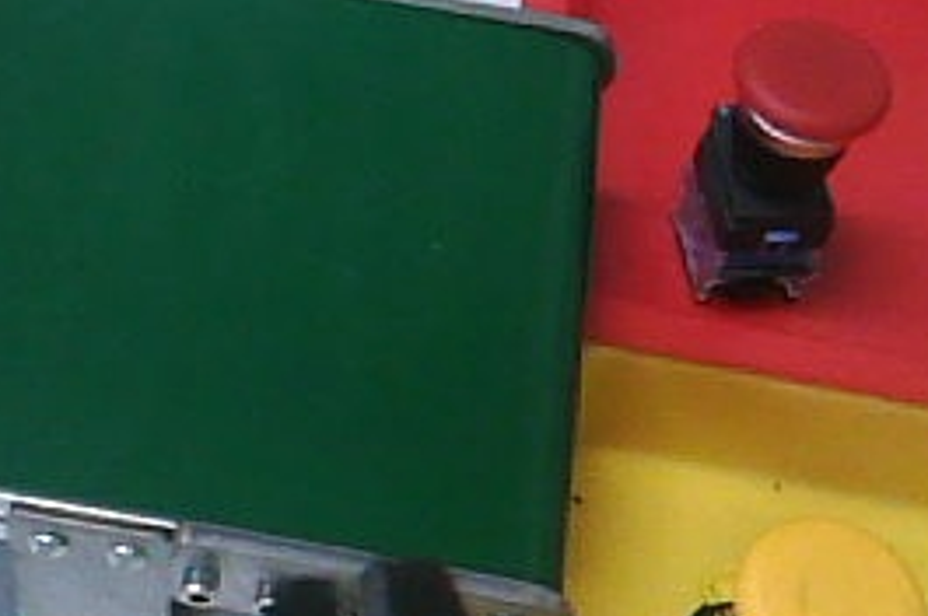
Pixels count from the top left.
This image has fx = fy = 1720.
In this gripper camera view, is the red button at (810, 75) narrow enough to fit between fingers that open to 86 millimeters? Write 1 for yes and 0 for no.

1

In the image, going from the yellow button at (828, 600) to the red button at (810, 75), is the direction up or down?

up

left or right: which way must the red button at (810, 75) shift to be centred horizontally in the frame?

left

